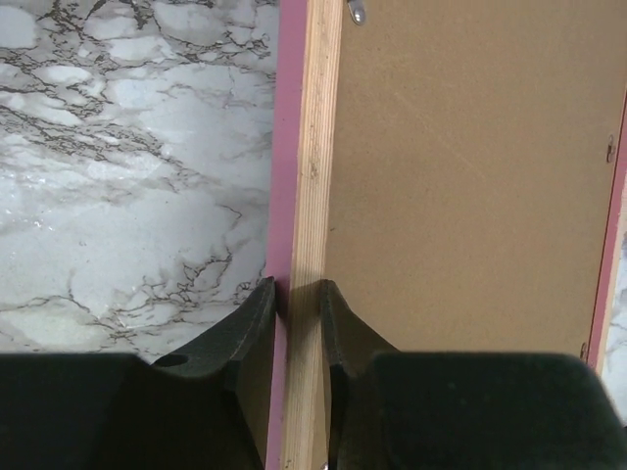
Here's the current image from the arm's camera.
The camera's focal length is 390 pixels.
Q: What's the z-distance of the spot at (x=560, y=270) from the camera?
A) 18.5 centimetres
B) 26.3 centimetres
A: B
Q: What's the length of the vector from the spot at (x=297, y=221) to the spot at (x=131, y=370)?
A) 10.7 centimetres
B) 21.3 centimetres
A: A
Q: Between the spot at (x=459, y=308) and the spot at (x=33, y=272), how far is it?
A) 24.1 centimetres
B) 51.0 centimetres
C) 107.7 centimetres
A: A
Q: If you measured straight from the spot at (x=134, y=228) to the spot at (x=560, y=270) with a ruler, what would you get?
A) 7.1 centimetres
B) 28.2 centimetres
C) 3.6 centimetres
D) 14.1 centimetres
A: B
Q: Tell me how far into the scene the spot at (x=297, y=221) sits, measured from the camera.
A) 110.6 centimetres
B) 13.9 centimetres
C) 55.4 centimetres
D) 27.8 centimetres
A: B
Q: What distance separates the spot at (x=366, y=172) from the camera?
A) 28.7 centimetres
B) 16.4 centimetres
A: B
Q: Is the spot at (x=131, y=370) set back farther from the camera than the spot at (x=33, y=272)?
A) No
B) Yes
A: A
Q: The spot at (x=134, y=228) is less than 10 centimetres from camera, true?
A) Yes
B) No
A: B
